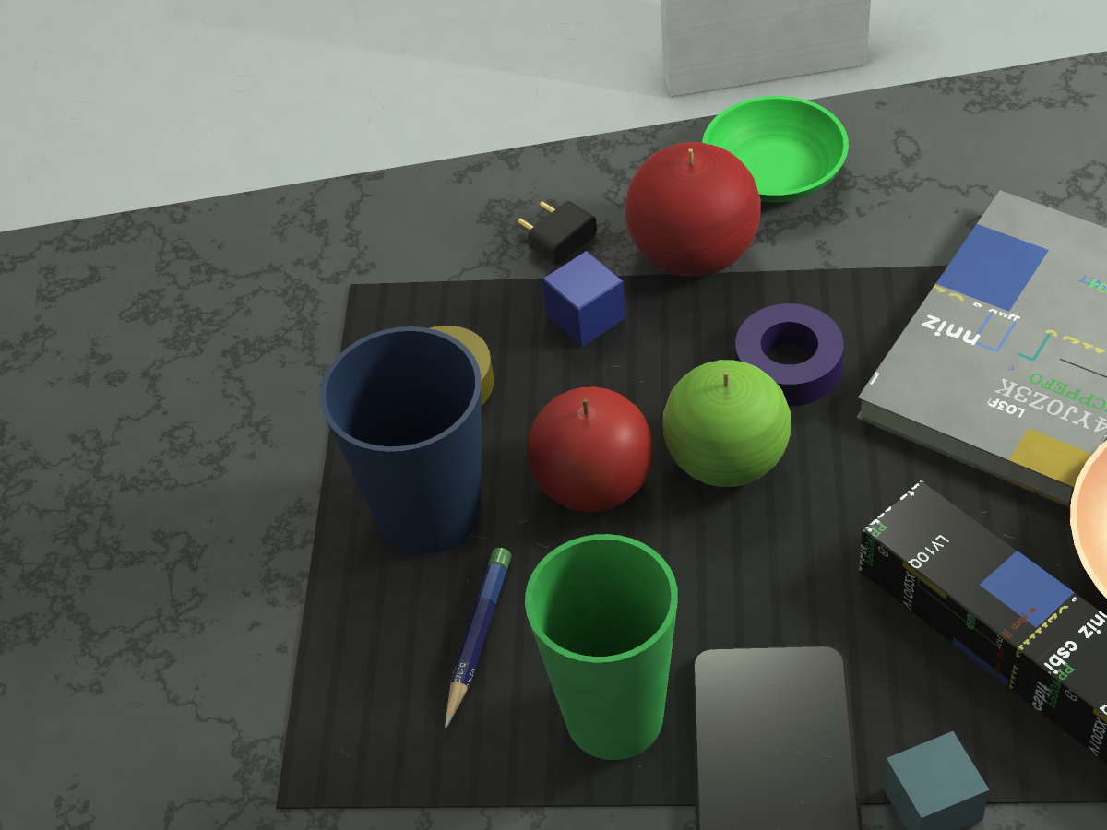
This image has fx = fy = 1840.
Estimate depth: the cup at column 605, row 619.
A. 194.2 cm B. 88.5 cm C. 131.1 cm D. 59.7 cm
B. 88.5 cm

Can you tell how far the bowl at column 782, row 144 is from the camera?
A. 226.7 cm B. 115.0 cm C. 446.7 cm D. 58.4 cm
B. 115.0 cm

Checking: how far is the pencil at column 477, row 629 from my camera right now?
A. 192.2 cm B. 93.3 cm C. 395.8 cm
B. 93.3 cm

distance the spot at column 596, row 300 and the bowl at column 782, row 144
A. 9.2 cm B. 19.2 cm C. 27.8 cm D. 13.3 cm
B. 19.2 cm

quick q: the spot at column 323, row 446 under 77 cm from the cam?
A. No B. Yes
A. No

which is deeper the spot at column 233, row 165 or the spot at column 1061, row 723
A. the spot at column 1061, row 723 B. the spot at column 233, row 165
B. the spot at column 233, row 165

